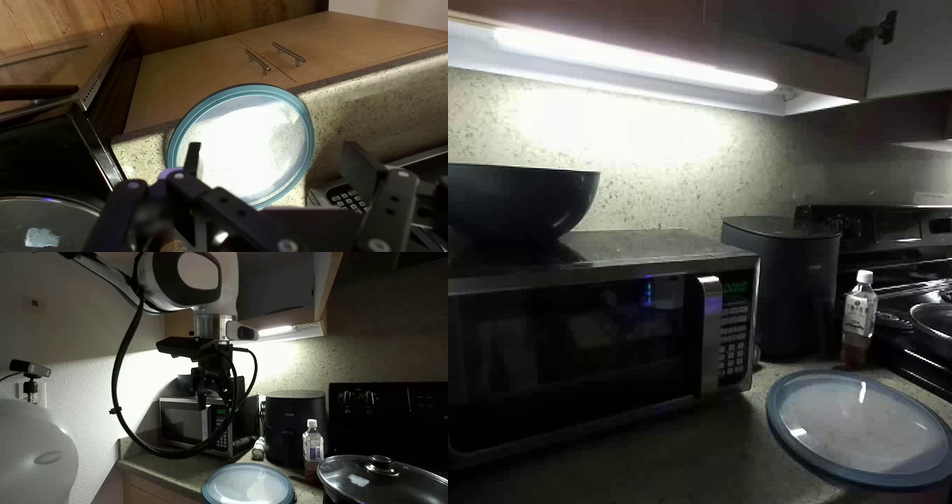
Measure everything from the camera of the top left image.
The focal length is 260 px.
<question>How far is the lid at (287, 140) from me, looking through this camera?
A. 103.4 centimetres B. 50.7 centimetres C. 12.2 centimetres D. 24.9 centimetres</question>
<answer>B.</answer>
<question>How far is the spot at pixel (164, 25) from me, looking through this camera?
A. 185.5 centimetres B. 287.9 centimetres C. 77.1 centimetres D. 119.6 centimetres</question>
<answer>D.</answer>
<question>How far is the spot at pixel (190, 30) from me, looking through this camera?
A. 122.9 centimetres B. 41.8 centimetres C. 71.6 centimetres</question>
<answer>A.</answer>
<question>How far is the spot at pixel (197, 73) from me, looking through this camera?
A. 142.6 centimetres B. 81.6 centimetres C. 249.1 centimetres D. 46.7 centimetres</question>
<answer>B.</answer>
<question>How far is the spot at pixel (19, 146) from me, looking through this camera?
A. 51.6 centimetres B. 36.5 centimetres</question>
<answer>B.</answer>
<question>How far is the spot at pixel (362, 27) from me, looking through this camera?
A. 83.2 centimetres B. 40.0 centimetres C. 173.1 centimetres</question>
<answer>A.</answer>
